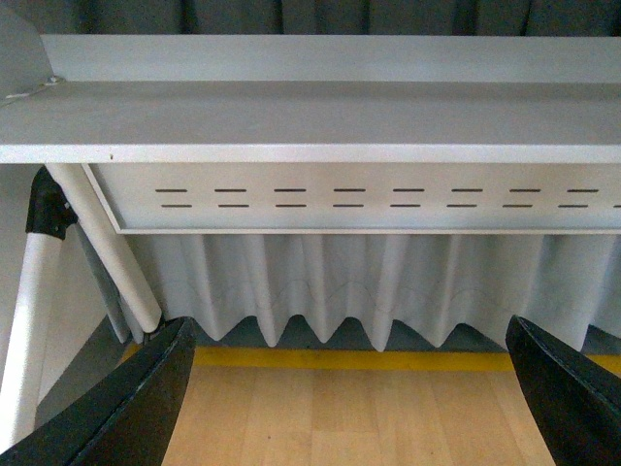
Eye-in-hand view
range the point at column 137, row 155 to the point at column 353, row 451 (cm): 56.7
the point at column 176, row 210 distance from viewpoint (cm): 56.7
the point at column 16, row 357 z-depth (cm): 45.0
